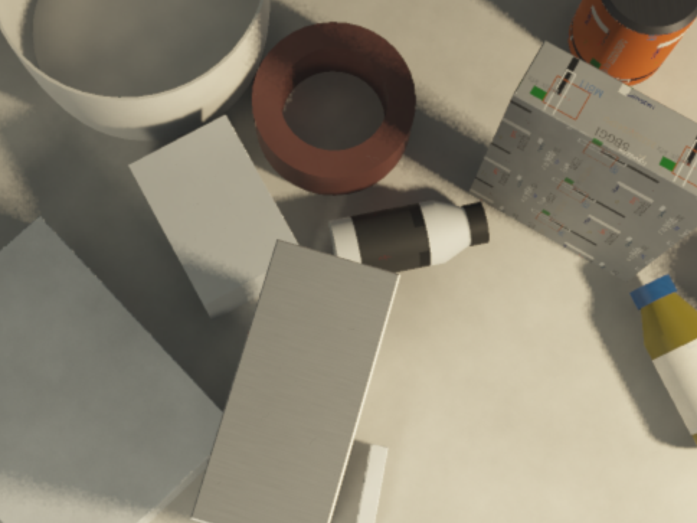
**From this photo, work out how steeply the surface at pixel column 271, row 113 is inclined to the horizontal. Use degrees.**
0 deg

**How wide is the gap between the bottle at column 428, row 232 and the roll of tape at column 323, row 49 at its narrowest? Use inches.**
0.9in

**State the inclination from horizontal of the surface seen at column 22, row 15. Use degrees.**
85 deg

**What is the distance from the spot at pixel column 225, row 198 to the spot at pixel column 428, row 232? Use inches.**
5.6in

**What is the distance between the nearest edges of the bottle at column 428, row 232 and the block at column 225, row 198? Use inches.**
0.9in

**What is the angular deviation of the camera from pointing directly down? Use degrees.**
12 deg

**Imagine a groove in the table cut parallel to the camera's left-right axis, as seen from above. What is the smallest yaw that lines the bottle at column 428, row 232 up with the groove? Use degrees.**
12 deg

